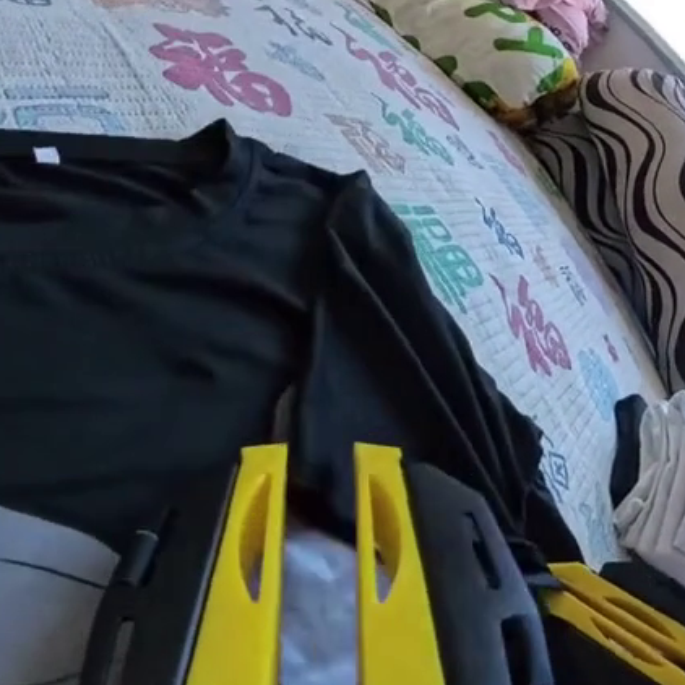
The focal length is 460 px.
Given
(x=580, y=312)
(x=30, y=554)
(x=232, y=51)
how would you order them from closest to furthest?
1. (x=30, y=554)
2. (x=232, y=51)
3. (x=580, y=312)

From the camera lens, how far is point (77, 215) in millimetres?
181

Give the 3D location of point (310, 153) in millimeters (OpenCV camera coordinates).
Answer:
(-23, -148, 345)

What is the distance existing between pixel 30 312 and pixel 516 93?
113.0 cm

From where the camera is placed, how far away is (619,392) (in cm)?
56.8

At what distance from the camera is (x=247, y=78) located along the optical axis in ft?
1.186

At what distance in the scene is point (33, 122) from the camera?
0.198 metres

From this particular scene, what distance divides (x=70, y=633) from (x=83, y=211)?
17.1cm

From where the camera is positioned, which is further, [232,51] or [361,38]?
[361,38]

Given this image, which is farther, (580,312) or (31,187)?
(580,312)

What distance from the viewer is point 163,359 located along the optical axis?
0.172 metres

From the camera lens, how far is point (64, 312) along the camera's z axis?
0.509 ft

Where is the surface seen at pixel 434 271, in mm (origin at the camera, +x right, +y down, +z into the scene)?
(73, -57, 361)

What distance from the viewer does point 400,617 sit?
67 mm

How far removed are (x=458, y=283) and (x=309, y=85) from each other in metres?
0.248

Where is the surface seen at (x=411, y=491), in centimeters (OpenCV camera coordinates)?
(1.6, 3.2, 9.6)

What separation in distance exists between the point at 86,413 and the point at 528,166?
3.429 feet

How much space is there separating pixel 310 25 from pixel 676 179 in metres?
0.827

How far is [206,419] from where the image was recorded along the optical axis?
169 millimetres

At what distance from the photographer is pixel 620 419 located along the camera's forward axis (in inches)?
19.62

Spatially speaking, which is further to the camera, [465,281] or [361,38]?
[361,38]

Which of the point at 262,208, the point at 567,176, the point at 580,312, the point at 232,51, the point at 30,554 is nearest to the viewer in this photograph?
the point at 30,554

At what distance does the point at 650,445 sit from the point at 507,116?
3.055ft
